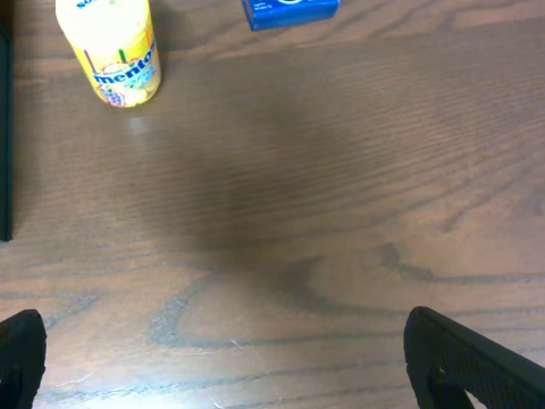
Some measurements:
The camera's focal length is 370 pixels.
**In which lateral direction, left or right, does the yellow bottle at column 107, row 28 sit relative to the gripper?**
left

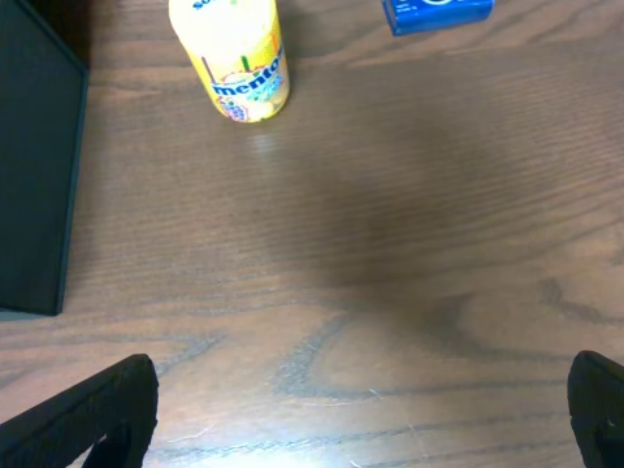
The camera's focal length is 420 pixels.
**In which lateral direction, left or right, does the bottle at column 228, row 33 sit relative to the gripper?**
left

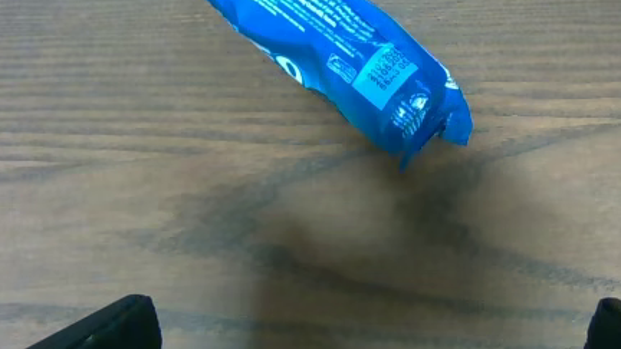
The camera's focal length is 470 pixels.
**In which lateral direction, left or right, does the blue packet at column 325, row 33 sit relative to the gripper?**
left

